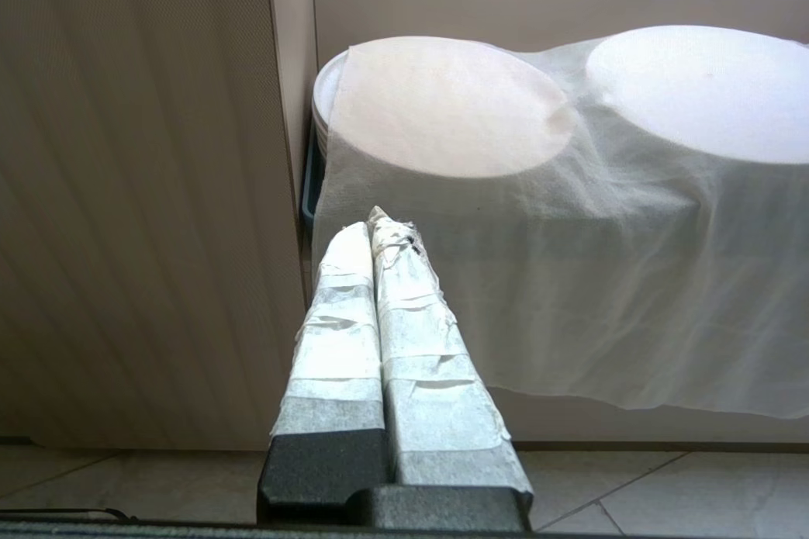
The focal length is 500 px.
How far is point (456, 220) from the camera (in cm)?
39.2
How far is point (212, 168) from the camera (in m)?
0.350
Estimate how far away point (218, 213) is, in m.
0.379
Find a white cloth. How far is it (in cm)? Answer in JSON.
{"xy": [568, 275], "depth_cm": 41.6}
